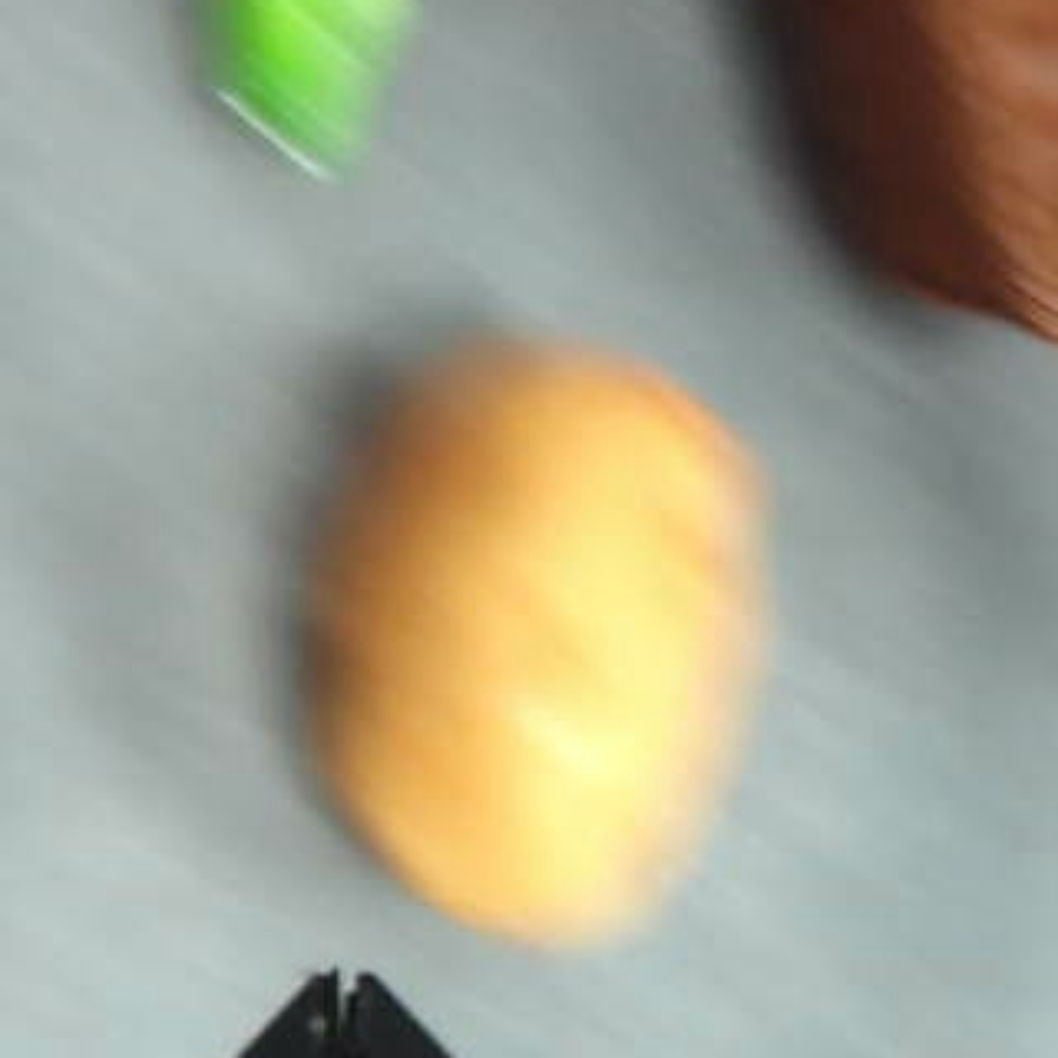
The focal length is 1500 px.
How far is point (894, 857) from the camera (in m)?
0.325
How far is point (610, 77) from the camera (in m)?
0.301
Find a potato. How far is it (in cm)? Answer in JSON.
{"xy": [533, 596], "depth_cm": 21.3}
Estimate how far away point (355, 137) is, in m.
0.263
